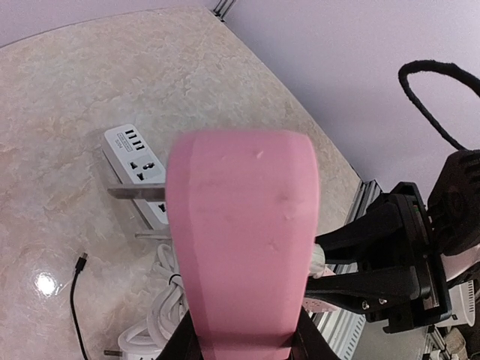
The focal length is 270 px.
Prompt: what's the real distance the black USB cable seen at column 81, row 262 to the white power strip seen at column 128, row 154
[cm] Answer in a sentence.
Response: It comes to 15 cm.

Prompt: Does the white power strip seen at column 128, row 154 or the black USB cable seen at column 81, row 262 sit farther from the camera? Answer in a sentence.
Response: I think the white power strip.

